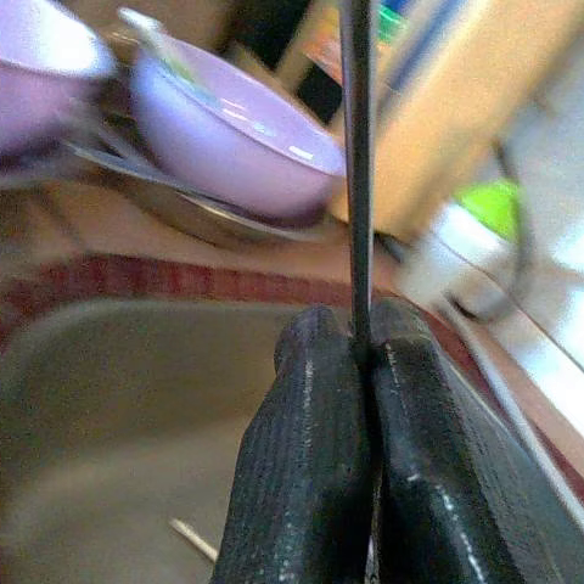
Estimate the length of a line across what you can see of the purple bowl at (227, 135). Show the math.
Physical span ≈ 13.2 cm
Edges: (133, 77), (327, 197)
Apparent span = √((327 − 133)² + (197 − 77)²) = 228 px
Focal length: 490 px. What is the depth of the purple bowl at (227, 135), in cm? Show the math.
Depth = focal length × physical span / apparent span = 490 × 13.2 / 228 = 28.4 cm
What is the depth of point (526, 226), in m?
0.437
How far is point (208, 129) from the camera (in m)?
0.259
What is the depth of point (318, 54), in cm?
39.1
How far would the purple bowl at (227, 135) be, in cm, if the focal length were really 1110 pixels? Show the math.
Depth = focal length × physical span / apparent span = 1110 × 13.2 / 228 = 64.3 cm
